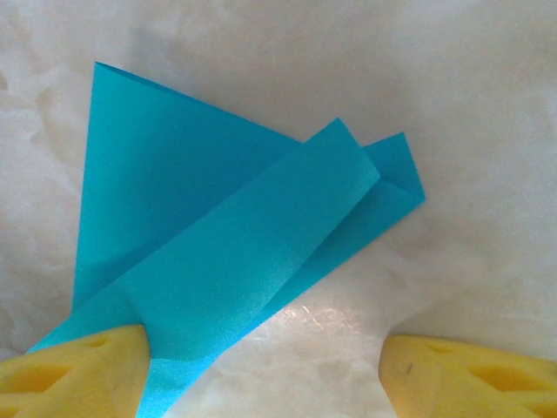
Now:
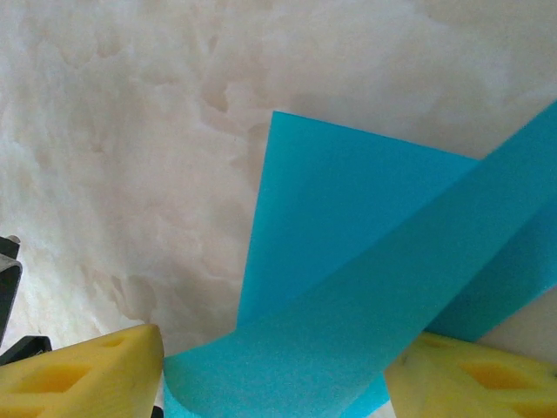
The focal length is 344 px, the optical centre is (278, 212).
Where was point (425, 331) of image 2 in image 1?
on the gripper
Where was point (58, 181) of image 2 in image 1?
out of view
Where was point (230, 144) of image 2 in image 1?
[24, 121]
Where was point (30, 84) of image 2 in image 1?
out of view
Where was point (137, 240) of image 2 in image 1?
out of view
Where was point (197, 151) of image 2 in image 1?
out of view
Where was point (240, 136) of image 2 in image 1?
[30, 109]
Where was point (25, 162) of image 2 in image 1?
out of view
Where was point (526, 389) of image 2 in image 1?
on the gripper
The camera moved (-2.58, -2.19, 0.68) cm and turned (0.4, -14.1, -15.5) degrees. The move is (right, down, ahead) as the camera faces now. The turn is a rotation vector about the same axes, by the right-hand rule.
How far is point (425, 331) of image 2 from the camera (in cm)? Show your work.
Same point in image 1: it moves with the camera, so can't triangulate
Depth by eye: about 8.4 cm
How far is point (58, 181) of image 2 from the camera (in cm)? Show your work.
Same point in image 1: out of view, so can't triangulate
Depth by eye: about 20.2 cm
